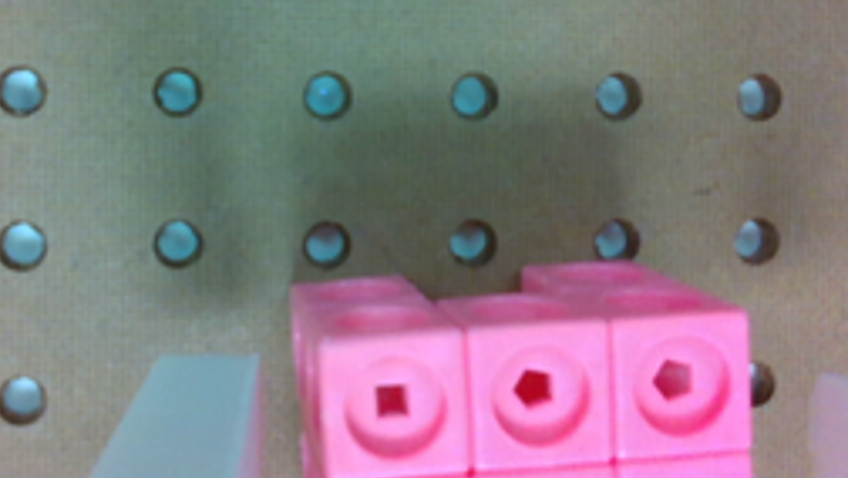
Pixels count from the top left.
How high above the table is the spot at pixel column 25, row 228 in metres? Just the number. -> 0.000
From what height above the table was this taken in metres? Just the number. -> 0.173
